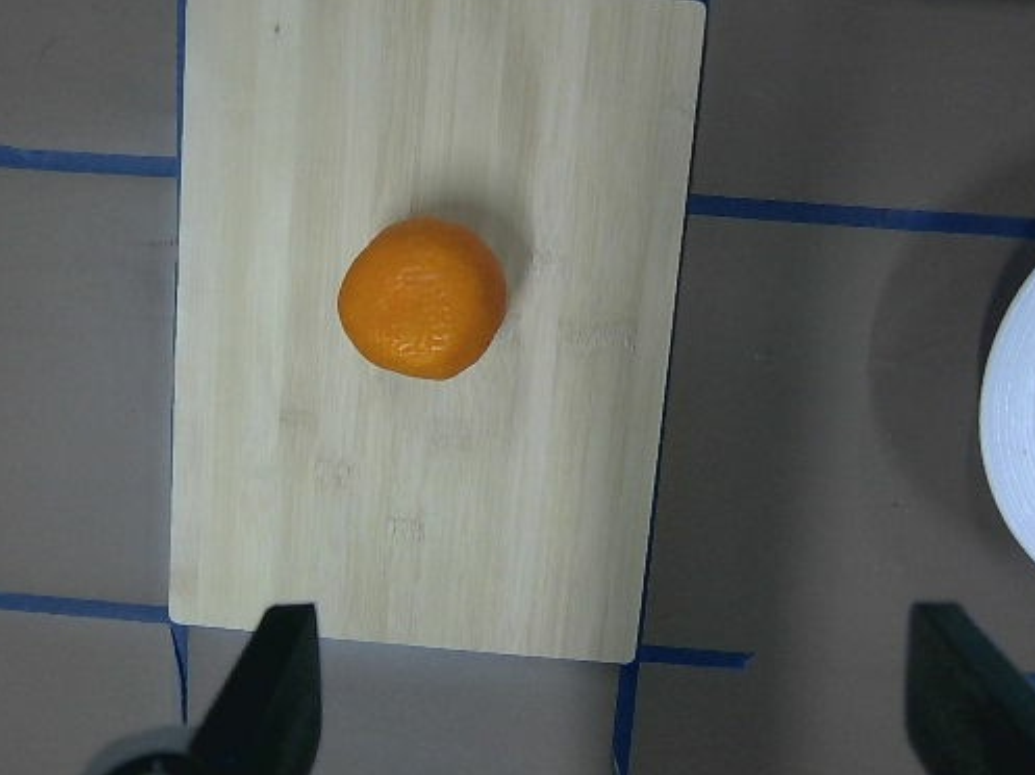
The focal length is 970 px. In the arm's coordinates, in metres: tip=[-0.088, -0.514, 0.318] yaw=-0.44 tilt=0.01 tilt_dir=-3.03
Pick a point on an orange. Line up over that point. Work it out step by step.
Orange: pixel (425, 288)
Going straight down, the gripper lands at: (567, 324)
Error right in the picture ~ -0.059 m
Error up in the picture ~ 0.027 m
Picture right, in the arm's axes = (cos(yaw), sin(yaw)) = (cos(-0.44), sin(-0.44)) = (0.905, -0.426)
Picture up, in the arm's axes = (-sin(yaw), cos(yaw)) = (0.426, 0.905)
Move = error right * picture right + error up * picture up = -0.059 * (0.905, -0.426) + 0.027 * (0.426, 0.905) = (-0.042, 0.050) m
New position = tip + move = (-0.088, -0.514) + (-0.042, 0.050) = (-0.130, -0.464) m
Length of the move = sqrt((-0.042)**2 + 0.050**2) = 0.065 m
Lined up before moving (within 0.02 m)? 0.065 >= 0.02, so no
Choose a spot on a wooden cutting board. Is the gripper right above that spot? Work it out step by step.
Wooden cutting board: pixel (467, 513)
Going straight down, the gripper lands at: (567, 324)
Error right in the picture ~ -0.051 m
Error up in the picture ~ -0.095 m
Picture right, in the arm's axes = (cos(yaw), sin(yaw)) = (cos(-0.44), sin(-0.44)) = (0.905, -0.426)
Picture up, in the arm's axes = (-sin(yaw), cos(yaw)) = (0.426, 0.905)
Move = error right * picture right + error up * picture up = -0.051 * (0.905, -0.426) + (-0.095) * (0.426, 0.905) = (-0.087, -0.064) m
New position = tip + move = (-0.088, -0.514) + (-0.087, -0.064) = (-0.175, -0.578) m
Length of the move = sqrt((-0.087)**2 + (-0.064)**2) = 0.108 m
Lined up (within 0.02 m)? 0.108 >= 0.02, so no
